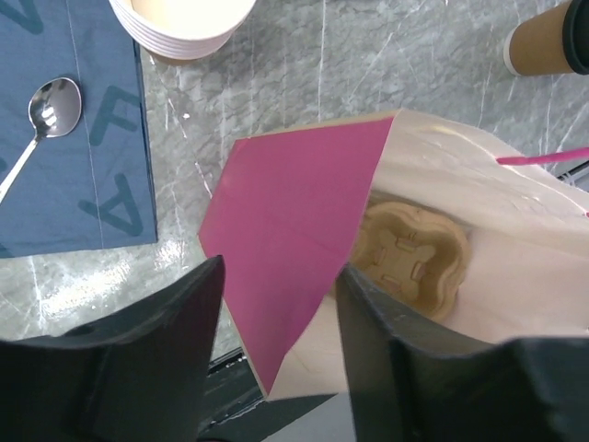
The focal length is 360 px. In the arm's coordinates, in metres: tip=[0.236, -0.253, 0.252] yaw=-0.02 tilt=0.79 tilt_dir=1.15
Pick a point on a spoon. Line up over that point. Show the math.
Spoon: pixel (56, 105)
Going straight down, the gripper lands at: (203, 203)
Error right in the image ~ -0.121 m
Error up in the image ~ 0.089 m
Image right, in the arm's axes = (cos(yaw), sin(yaw)) = (cos(-0.02), sin(-0.02)) = (1.000, -0.020)
Image up, in the arm's axes = (-sin(yaw), cos(yaw)) = (0.020, 1.000)
Move = error right * image right + error up * image up = -0.121 * (1.000, -0.020) + 0.089 * (0.020, 1.000) = (-0.119, 0.091) m
New position = tip + move = (0.236, -0.253) + (-0.119, 0.091) = (0.117, -0.162) m
Length of the move = sqrt((-0.119)**2 + 0.091**2) = 0.150 m
Lined up before the move (within 0.02 m)? 0.150 >= 0.02, so no
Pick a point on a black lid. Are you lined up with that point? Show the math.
Black lid: pixel (575, 29)
Going straight down, the gripper lands at: (203, 203)
Error right in the image ~ 0.365 m
Error up in the image ~ 0.180 m
Image right, in the arm's axes = (cos(yaw), sin(yaw)) = (cos(-0.02), sin(-0.02)) = (1.000, -0.020)
Image up, in the arm's axes = (-sin(yaw), cos(yaw)) = (0.020, 1.000)
Move = error right * image right + error up * image up = 0.365 * (1.000, -0.020) + 0.180 * (0.020, 1.000) = (0.369, 0.173) m
New position = tip + move = (0.236, -0.253) + (0.369, 0.173) = (0.605, -0.080) m
Length of the move = sqrt(0.369**2 + 0.173**2) = 0.408 m
Lined up (within 0.02 m)? 0.408 >= 0.02, so no
